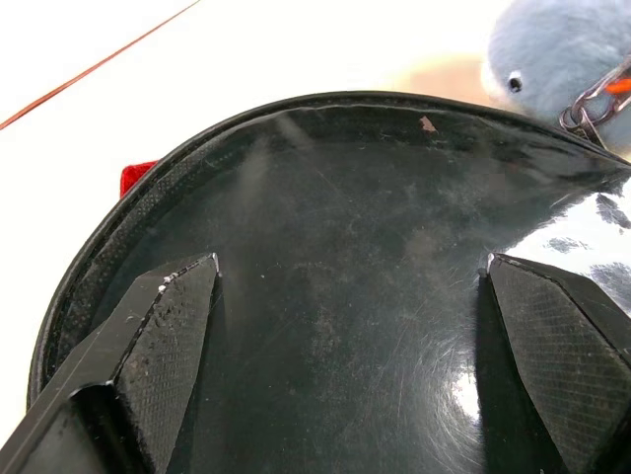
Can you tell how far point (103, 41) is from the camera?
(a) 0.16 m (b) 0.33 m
(a) 0.16 m
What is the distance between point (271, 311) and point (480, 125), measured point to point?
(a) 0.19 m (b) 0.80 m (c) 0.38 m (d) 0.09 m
(d) 0.09 m
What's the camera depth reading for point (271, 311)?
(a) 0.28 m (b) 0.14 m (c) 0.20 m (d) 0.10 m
(d) 0.10 m
